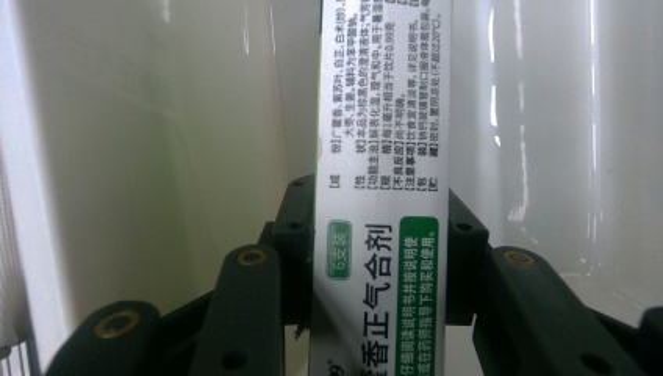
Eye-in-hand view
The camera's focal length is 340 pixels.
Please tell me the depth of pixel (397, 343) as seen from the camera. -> About 7.2 centimetres.
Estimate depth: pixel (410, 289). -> About 7.2 centimetres.
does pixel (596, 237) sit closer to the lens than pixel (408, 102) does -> Nope.
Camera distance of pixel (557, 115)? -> About 16.5 centimetres.
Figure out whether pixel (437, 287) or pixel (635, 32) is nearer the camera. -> Pixel (437, 287).
